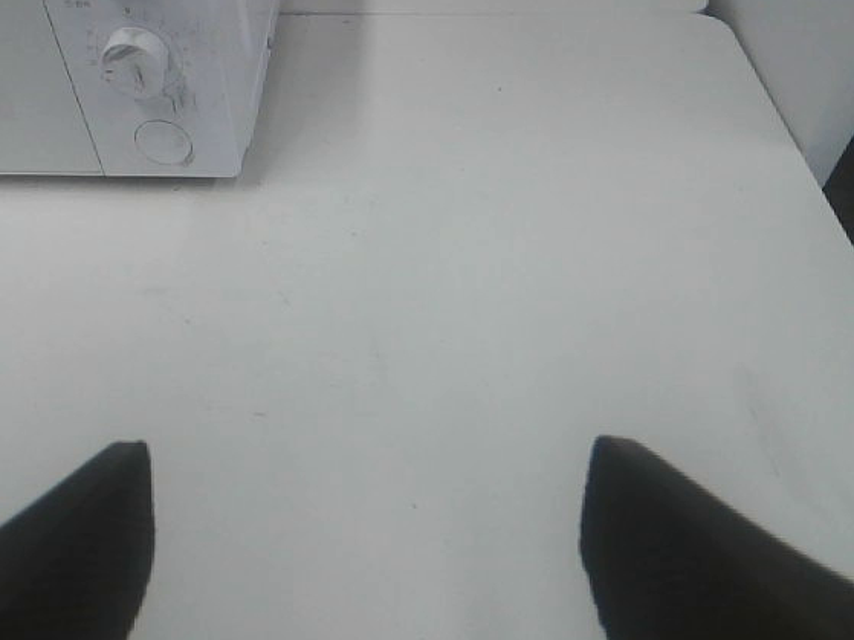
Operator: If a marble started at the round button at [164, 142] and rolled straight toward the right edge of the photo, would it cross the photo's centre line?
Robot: yes
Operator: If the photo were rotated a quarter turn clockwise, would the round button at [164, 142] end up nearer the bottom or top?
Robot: top
